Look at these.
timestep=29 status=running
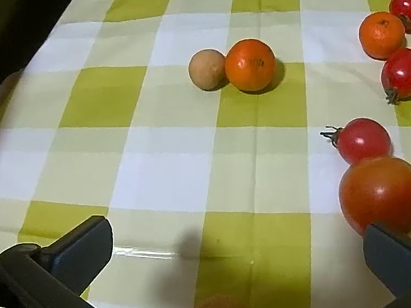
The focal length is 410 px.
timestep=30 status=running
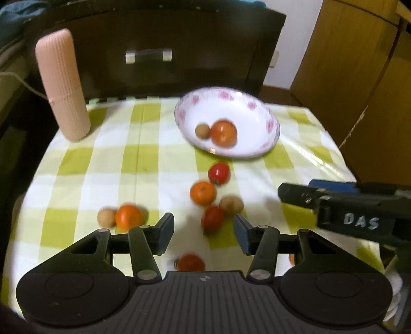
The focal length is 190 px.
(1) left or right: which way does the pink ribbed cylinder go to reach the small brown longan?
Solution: right
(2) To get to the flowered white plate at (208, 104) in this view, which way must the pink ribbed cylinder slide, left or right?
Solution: right
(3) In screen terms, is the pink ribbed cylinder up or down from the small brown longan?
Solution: up
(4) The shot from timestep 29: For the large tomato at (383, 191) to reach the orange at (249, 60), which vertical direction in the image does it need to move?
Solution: up
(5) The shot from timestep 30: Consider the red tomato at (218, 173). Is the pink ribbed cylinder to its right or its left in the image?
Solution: left
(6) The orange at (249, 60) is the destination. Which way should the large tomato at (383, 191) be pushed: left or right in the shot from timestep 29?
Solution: left
